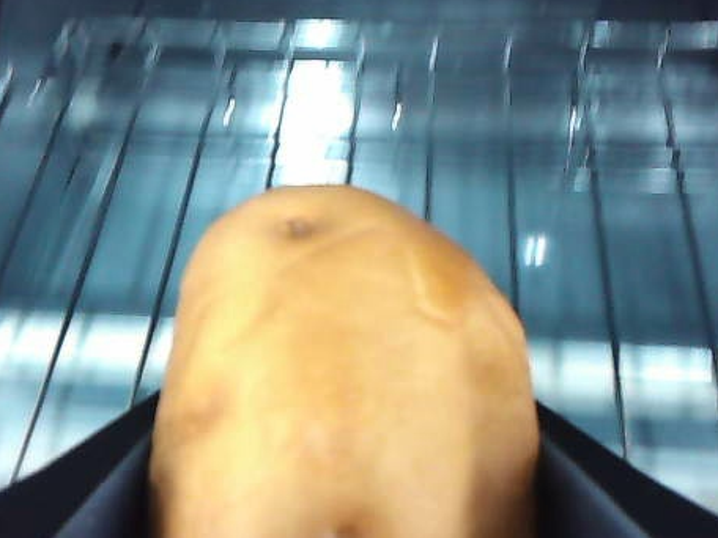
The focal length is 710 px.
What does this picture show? A potato is seen close up between dark gripper fingers, with a shiny metal wire rack behind it.
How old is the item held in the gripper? The photo can't show how old it is.
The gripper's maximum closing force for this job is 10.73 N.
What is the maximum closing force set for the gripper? 10.73 N
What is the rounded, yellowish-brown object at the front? It looks like a potato.
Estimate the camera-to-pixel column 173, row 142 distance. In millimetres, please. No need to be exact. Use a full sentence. Pixel column 173, row 142 has a depth from the camera of 296 mm.
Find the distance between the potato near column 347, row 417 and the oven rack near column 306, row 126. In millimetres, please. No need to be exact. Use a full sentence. The estimated distance from the oven rack near column 306, row 126 to the potato near column 347, row 417 is 232 mm.
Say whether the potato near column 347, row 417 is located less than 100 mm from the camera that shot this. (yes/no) Yes
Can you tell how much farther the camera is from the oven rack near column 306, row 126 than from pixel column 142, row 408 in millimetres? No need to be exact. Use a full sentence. How much farther the oven rack near column 306, row 126 is than pixel column 142, row 408 from the camera: 184 mm.
